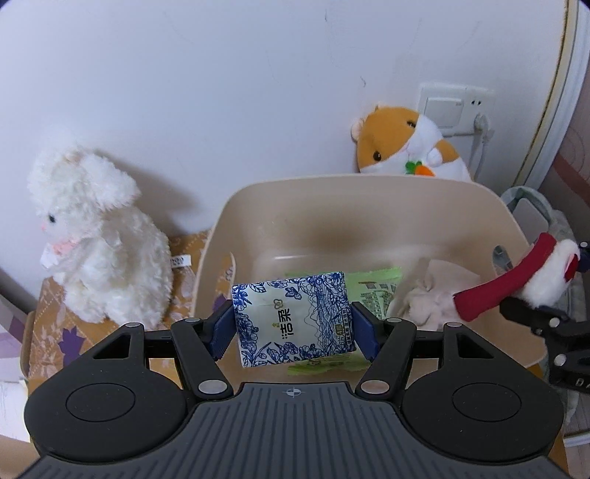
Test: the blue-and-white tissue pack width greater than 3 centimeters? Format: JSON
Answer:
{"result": true}
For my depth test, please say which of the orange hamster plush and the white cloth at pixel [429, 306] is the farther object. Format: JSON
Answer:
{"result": "orange hamster plush"}
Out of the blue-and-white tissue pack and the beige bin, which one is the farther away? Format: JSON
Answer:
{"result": "beige bin"}
